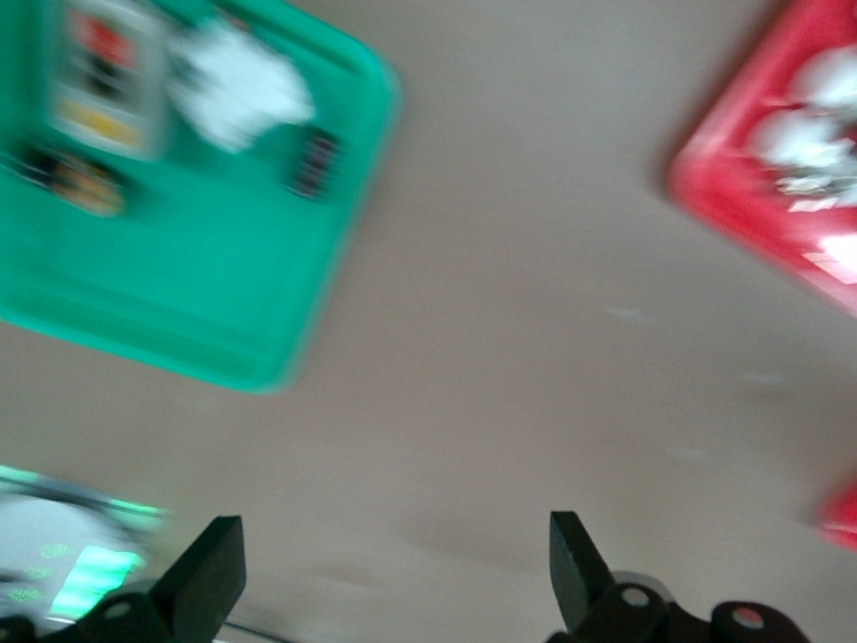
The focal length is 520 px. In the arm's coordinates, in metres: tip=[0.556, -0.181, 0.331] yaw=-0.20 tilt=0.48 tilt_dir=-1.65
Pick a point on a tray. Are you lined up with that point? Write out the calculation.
Tray: pixel (204, 284)
Spot straight below the gripper: (393, 193)
Offset right in the picture ≈ -0.179 m
Offset up in the picture ≈ -0.077 m
Picture right, in the arm's axes = (cos(yaw), sin(yaw)) = (cos(-0.20), sin(-0.20)) = (0.980, -0.199)
Picture up, in the arm's axes = (-sin(yaw), cos(yaw)) = (0.199, 0.980)
Move = offset right * picture right + offset up * picture up = -0.179 * (0.980, -0.199) + (-0.077) * (0.199, 0.980) = (-0.191, -0.040) m
Target = tip + move = (0.556, -0.181) + (-0.191, -0.040) = (0.365, -0.221) m
Length of the move = sqrt((-0.191)^2 + (-0.040)^2) = 0.195 m
Lined up (within 0.02 m)? 0.195 >= 0.02, so no
